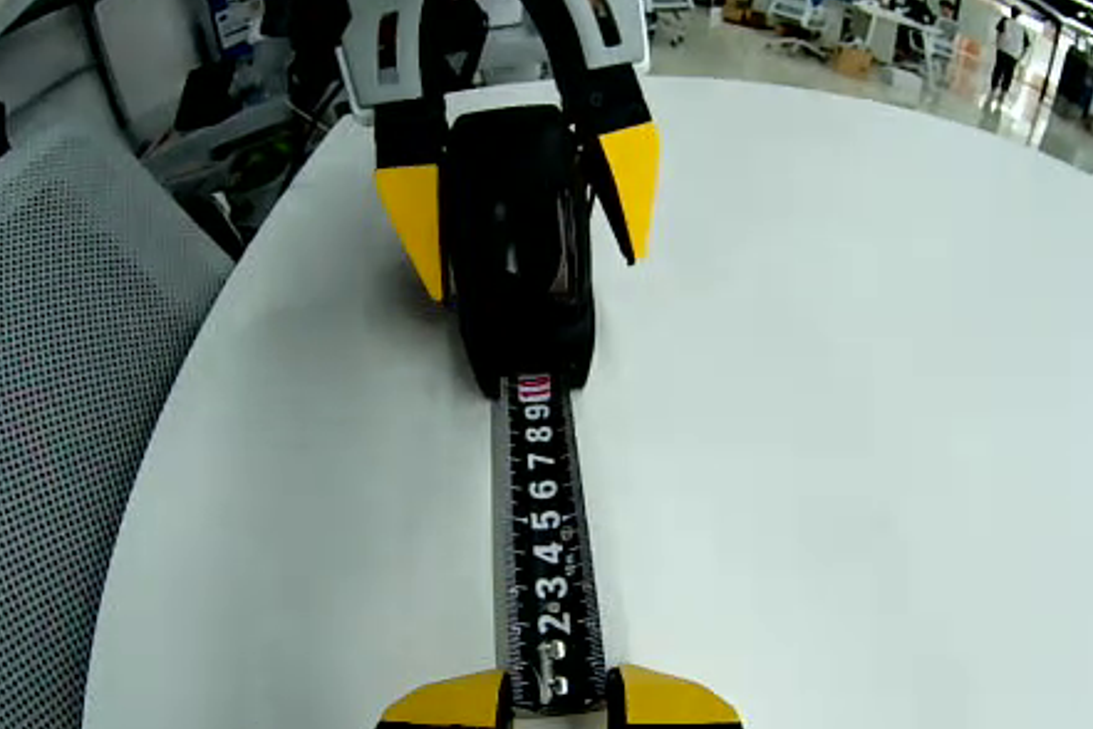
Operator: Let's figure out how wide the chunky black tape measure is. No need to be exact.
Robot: 23mm.
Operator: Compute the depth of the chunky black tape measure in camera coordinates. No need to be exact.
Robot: 120mm.
